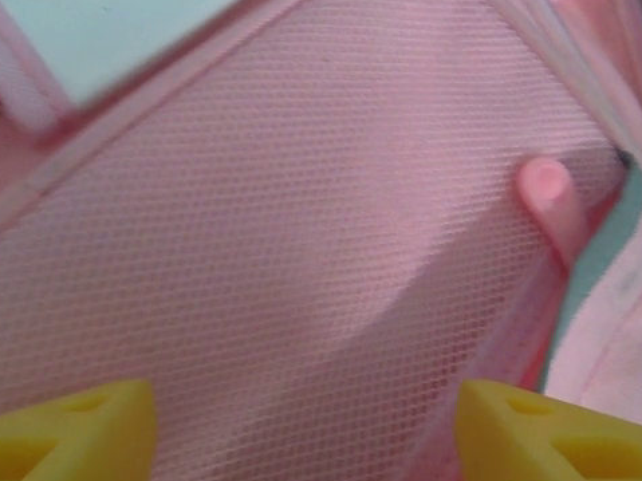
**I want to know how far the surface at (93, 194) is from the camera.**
9.9cm.

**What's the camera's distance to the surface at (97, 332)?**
9.8cm.

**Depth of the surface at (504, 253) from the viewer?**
13.2cm.

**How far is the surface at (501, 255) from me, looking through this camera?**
13.1cm.

